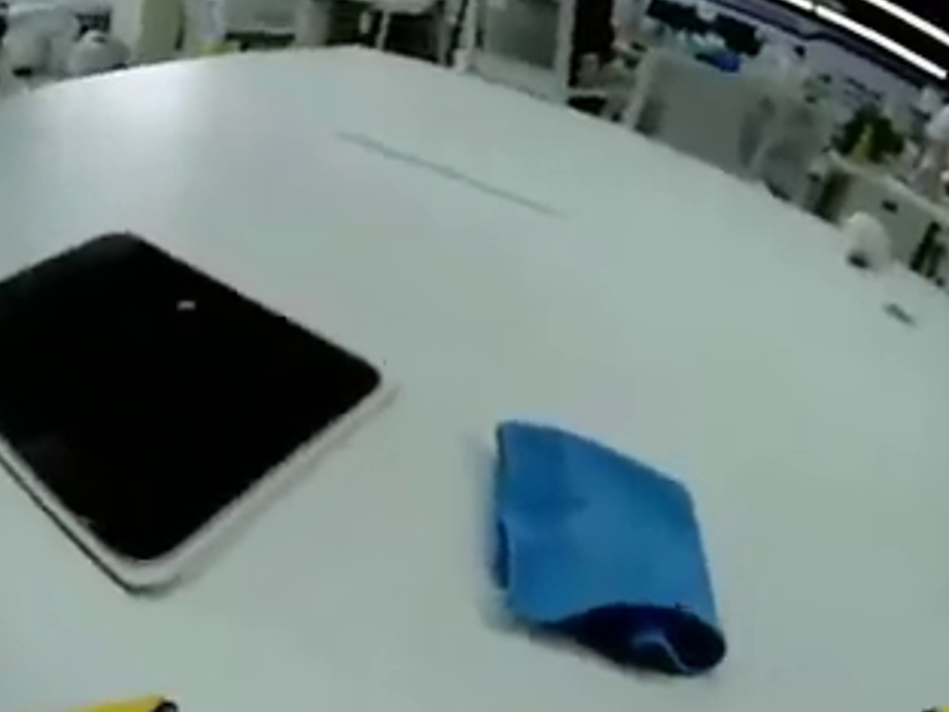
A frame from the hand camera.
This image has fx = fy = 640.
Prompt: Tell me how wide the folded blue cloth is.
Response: approximately 91 mm

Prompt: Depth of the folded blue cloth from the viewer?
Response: approximately 238 mm

